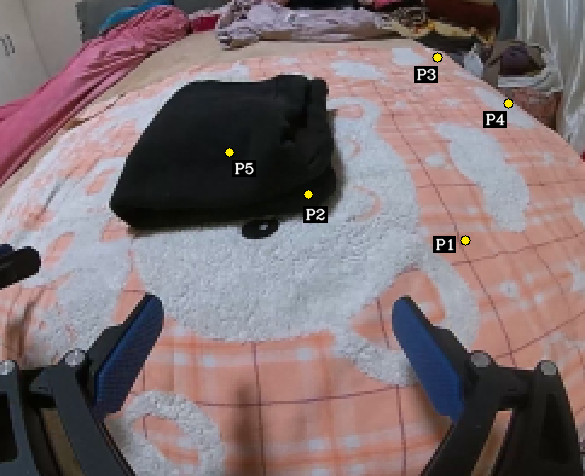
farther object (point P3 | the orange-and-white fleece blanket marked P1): point P3
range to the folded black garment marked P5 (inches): 9
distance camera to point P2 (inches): 9
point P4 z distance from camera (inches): 14
